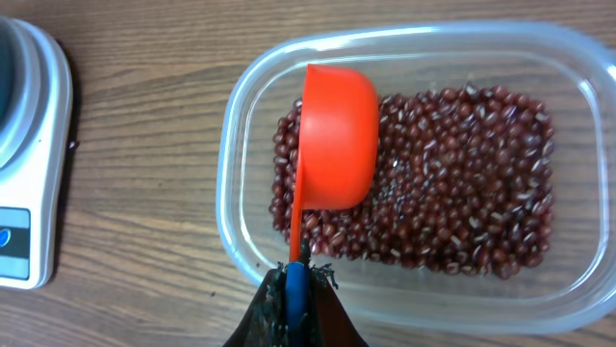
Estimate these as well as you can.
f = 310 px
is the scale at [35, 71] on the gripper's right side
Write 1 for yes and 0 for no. 0
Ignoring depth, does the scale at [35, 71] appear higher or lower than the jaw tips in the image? Higher.
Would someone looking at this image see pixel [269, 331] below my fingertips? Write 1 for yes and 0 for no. 1.
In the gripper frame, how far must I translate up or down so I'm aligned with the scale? Up by 4.2 cm.
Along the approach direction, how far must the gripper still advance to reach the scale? 17.5 cm.
